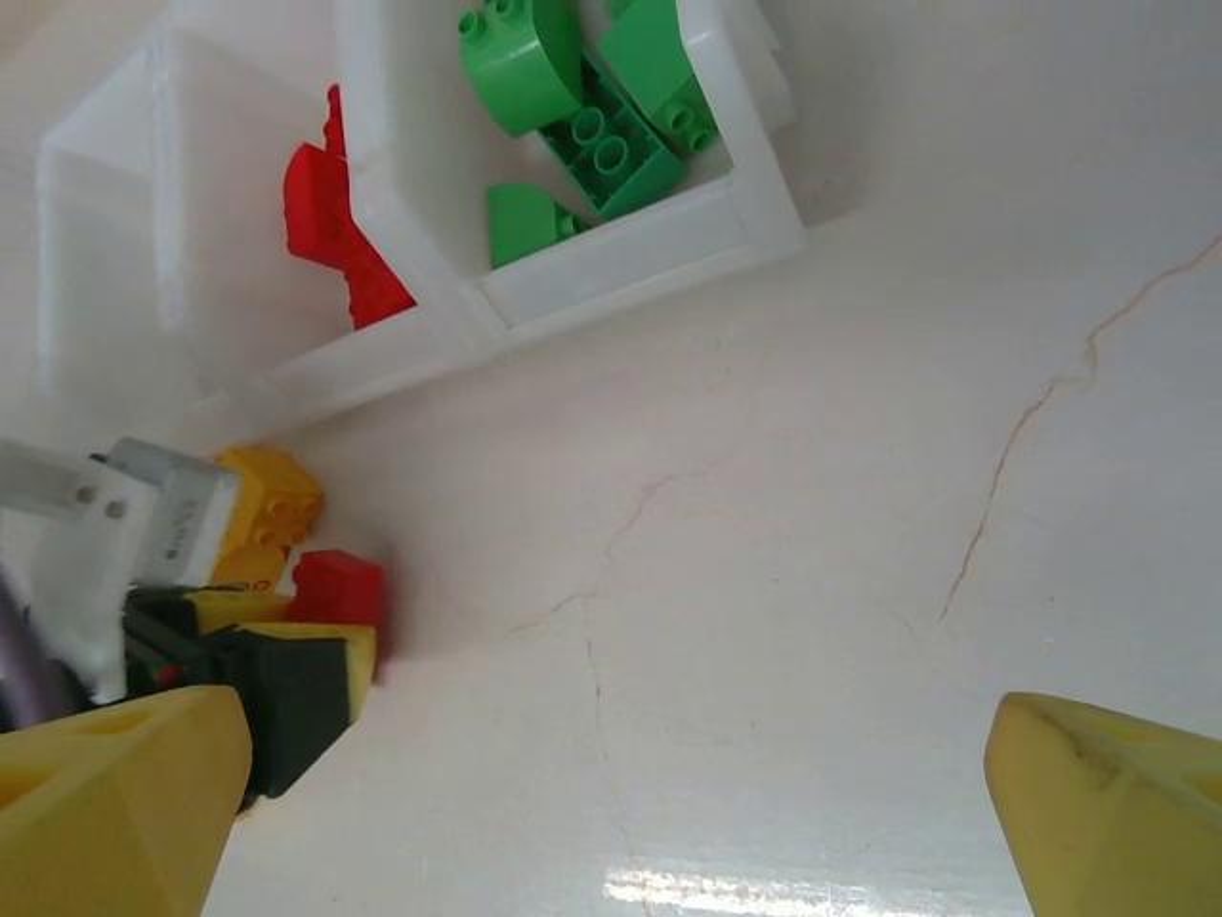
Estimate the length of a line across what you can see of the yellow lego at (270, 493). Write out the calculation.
True size ≈ 4.7 cm
Endpoints: (268, 449), (274, 545)
Apparent size = √((274 - 268)² + (545 - 449)²) = 96 px
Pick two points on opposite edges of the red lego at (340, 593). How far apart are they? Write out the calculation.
True size ≈ 4.0 cm
Endpoints: (293, 578), (384, 607)
Apparent size = √((384 - 293)² + (607 - 578)²) = 96 px
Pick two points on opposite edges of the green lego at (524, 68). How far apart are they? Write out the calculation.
True size ≈ 3.8 cm
Endpoints: (466, 68), (579, 68)
Apparent size = 579 - 466 = 113 px
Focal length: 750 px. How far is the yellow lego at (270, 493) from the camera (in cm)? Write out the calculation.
Distance = focal length × true size / apparent size = 750 × 4.7 / 96 = 36.7 cm
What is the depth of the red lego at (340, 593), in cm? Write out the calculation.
Distance = focal length × true size / apparent size = 750 × 4.0 / 96 = 31.2 cm
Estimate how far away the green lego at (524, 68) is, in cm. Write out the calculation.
Distance = focal length × true size / apparent size = 750 × 3.8 / 113 = 25.2 cm
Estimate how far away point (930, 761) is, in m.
0.214
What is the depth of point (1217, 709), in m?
0.181
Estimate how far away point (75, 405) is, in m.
0.365
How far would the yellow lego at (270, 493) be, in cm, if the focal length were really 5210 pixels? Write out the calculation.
Distance = focal length × true size / apparent size = 5210 × 4.7 / 96 = 255.1 cm
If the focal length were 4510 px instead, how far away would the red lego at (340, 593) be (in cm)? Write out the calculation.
Distance = focal length × true size / apparent size = 4510 × 4.0 / 96 = 187.9 cm
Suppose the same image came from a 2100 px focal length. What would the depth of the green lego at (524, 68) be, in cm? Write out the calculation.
Distance = focal length × true size / apparent size = 2100 × 3.8 / 113 = 70.6 cm
